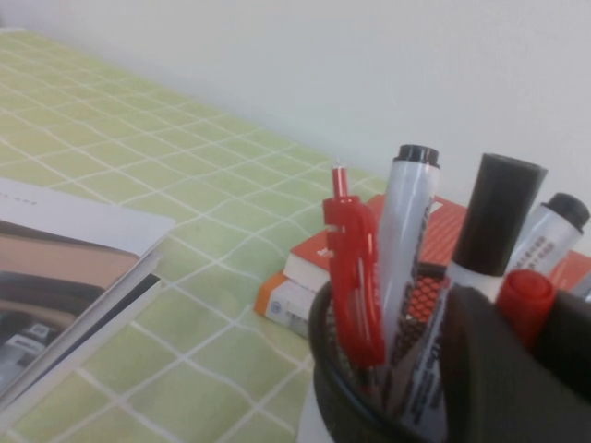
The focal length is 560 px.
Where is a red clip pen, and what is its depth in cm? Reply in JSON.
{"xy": [355, 278], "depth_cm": 15.9}
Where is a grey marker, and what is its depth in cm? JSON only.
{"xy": [406, 232], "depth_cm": 17.3}
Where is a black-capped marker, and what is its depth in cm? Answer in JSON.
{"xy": [494, 217], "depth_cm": 14.7}
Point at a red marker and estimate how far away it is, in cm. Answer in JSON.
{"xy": [525, 293], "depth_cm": 11.0}
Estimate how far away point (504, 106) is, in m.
0.464
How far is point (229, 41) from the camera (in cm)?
60.2
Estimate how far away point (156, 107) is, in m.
0.601
